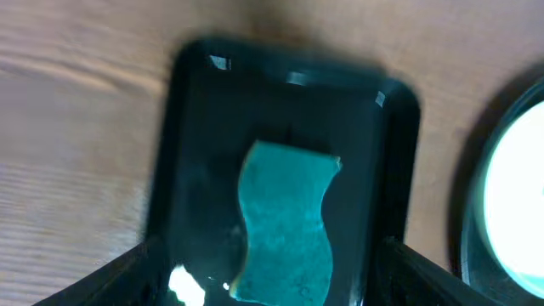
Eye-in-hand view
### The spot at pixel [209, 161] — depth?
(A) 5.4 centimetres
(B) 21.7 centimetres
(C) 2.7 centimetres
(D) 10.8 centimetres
(B) 21.7 centimetres

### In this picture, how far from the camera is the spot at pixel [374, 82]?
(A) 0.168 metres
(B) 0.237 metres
(B) 0.237 metres

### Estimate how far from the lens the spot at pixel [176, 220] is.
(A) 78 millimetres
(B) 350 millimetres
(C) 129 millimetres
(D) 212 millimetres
(D) 212 millimetres

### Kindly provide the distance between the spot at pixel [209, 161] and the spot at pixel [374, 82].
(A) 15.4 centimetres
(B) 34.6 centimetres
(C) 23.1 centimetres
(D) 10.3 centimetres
(A) 15.4 centimetres

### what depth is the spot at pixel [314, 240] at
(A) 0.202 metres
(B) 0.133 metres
(A) 0.202 metres

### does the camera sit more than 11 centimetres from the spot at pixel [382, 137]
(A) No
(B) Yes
(B) Yes

